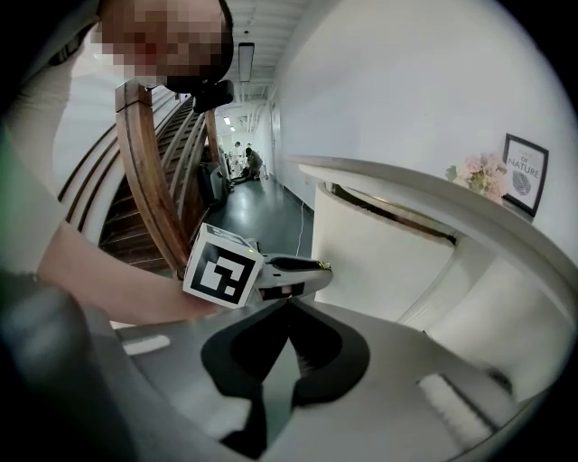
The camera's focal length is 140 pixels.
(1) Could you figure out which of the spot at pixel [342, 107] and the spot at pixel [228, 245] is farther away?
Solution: The spot at pixel [342, 107].
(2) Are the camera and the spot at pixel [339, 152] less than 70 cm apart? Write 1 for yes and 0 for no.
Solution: 0
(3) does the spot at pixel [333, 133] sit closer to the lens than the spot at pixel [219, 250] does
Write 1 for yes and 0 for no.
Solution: 0
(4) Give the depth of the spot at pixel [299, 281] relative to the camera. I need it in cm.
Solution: 17.0 cm.
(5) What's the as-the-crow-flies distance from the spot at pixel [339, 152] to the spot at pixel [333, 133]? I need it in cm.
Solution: 17.8 cm.
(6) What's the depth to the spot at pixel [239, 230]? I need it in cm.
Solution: 151.1 cm.
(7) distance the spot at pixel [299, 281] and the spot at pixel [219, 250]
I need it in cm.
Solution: 10.5 cm.
